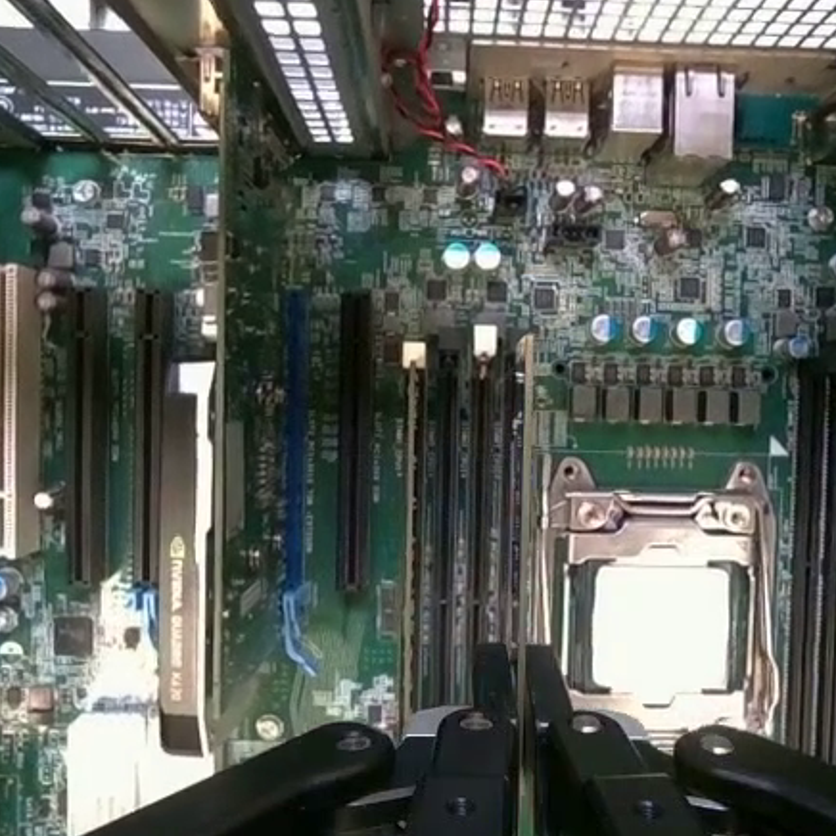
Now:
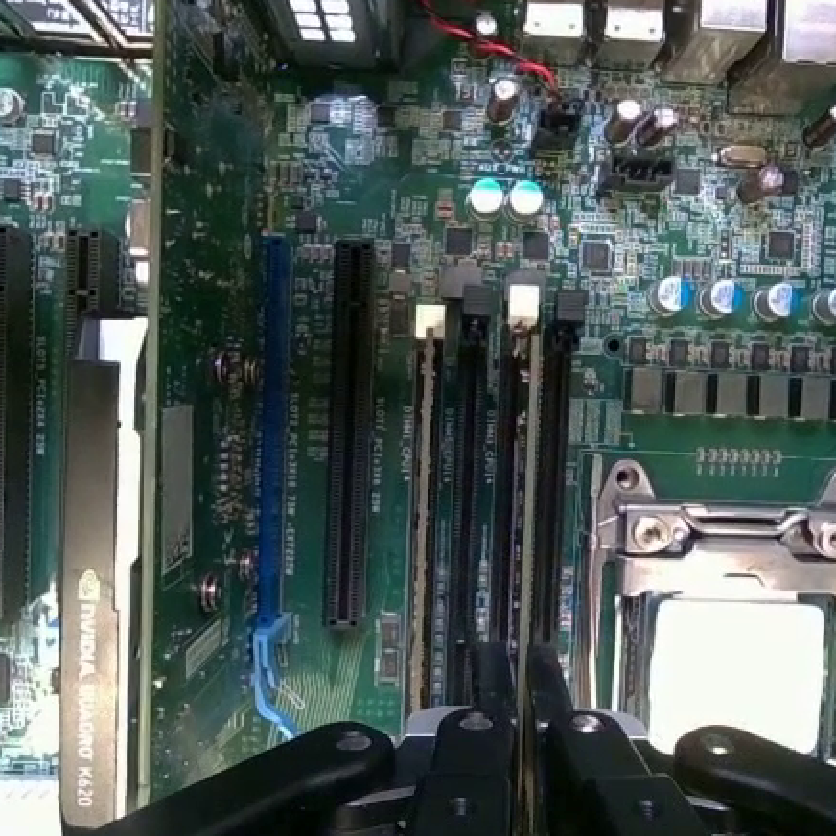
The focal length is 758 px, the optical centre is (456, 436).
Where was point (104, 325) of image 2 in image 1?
[183, 366]
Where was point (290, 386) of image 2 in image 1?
[308, 404]
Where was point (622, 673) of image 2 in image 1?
[570, 625]
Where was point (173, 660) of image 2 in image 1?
[233, 602]
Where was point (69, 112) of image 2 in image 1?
[135, 196]
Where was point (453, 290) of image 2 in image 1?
[432, 328]
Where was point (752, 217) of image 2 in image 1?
[667, 266]
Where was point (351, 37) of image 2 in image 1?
[350, 139]
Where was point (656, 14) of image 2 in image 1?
[583, 116]
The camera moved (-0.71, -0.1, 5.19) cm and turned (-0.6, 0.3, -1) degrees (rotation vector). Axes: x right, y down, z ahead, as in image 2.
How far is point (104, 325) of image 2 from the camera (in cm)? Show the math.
Same point in image 1: (183, 366)
Lens distortion: small
Without the rotation = (183, 366) rotated by (0.6, -0.3, 1) degrees = (180, 353)
Shift in x = 180 − 104 = 76 px
Pixels from centre = 180 − 456 = -276 px
Depth = (focal length × move right − pixels from centre × move ahead) / shift = (758 × (-0.71) − (-276) × 5.19) / 76 = (-538.18 − (-1432.44)) / 76 = 894.26 / 76 = 11.8 cm
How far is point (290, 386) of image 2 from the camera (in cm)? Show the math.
Same point in image 1: (308, 404)
Lens distortion: small
Without the rotation = (308, 404) rotated by (0.6, -0.3, 1) degrees = (304, 393)
Shift in x = 304 − 290 = 14 px
Pixels from centre = 304 − 456 = -152 px
Depth = (focal length × move right − pixels from centre × move ahead) / shift = (758 × (-0.71) − (-152) × 5.19) / 14 = (-538.18 − (-788.88)) / 14 = 250.7 / 14 = 17.9 cm
